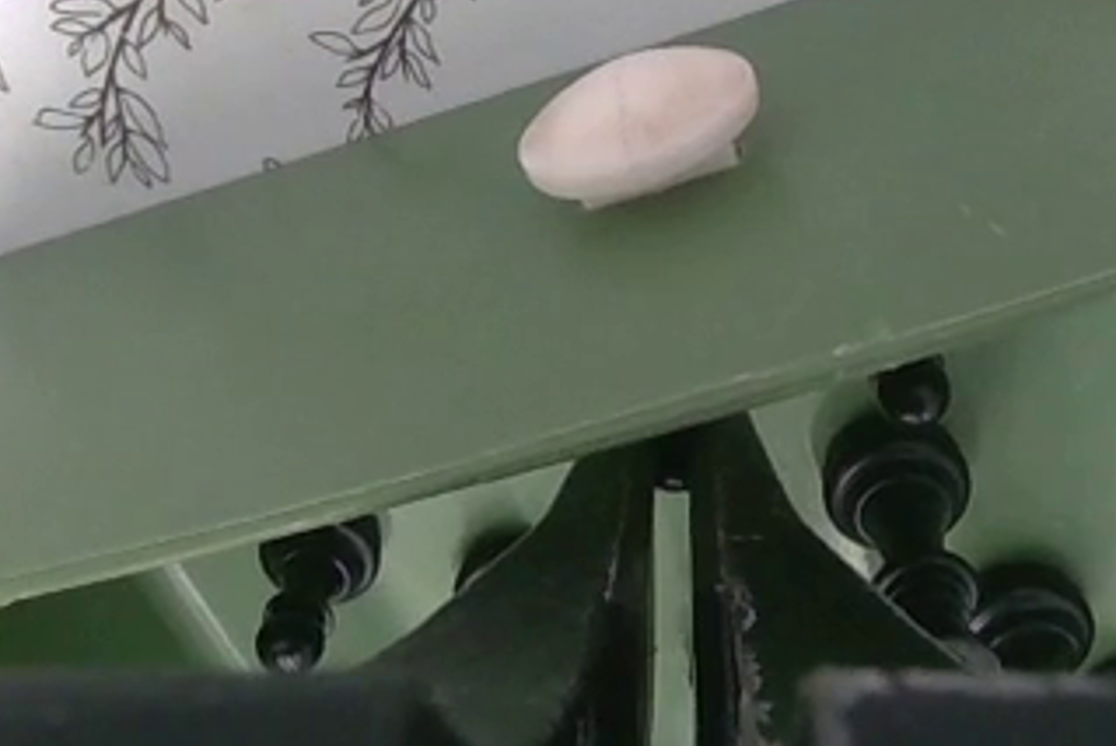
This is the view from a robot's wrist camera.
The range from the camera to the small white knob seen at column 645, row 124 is 11.3 cm.
